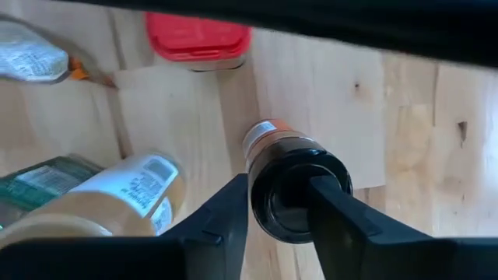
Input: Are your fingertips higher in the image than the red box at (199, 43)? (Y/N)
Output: N.
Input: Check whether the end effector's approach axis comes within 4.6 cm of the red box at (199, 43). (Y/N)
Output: N.
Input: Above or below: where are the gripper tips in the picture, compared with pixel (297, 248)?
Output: The gripper tips appear above pixel (297, 248) in the picture.
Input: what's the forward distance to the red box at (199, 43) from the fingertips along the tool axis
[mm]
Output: That'd be 25 mm.
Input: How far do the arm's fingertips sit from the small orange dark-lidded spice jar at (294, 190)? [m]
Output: The fingertips are 0.009 m from the small orange dark-lidded spice jar at (294, 190).
